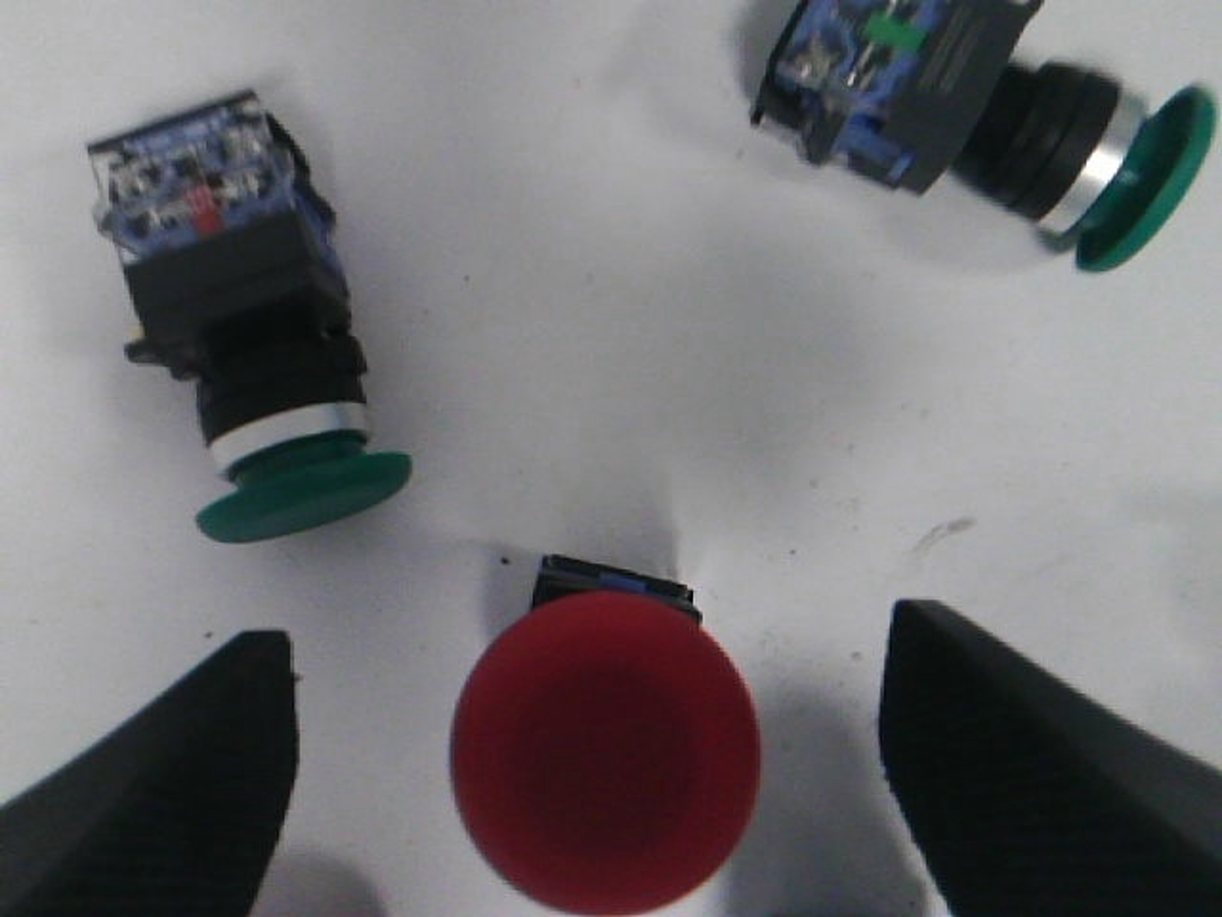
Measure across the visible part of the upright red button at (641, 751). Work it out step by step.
True size ≈ 3.9 cm
Edge pixels: (458, 708), (758, 780)
Apparent size = sqrt((758 - 458)^2 + (780 - 708)^2) = 309 px
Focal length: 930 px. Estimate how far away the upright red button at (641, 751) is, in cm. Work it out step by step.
Depth = focal length * true size / apparent size = 930 * 3.9 / 309 = 11.7 cm
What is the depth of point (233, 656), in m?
0.096
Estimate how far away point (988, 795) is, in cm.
8.4
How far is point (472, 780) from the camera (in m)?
0.114
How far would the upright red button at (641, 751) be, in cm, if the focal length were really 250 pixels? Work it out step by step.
Depth = focal length * true size / apparent size = 250 * 3.9 / 309 = 3.2 cm
